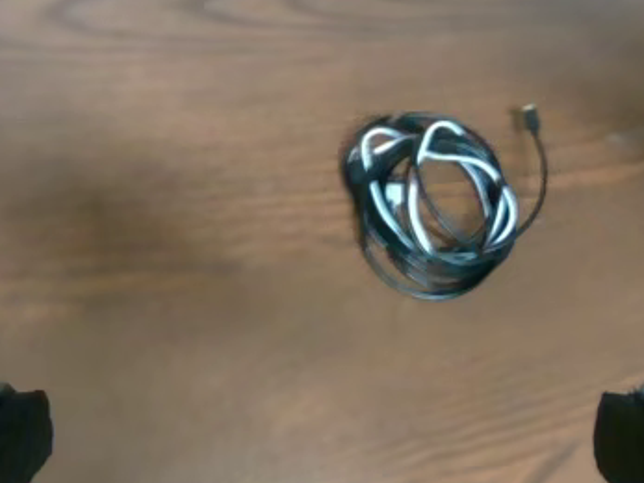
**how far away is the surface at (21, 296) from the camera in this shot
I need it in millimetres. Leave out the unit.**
376

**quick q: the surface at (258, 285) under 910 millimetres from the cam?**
yes

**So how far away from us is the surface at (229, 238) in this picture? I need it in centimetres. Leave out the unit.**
42.5

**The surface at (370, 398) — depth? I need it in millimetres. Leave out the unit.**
401

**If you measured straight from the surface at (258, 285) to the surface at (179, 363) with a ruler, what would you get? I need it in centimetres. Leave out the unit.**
7.3

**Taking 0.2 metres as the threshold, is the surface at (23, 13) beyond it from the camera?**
yes

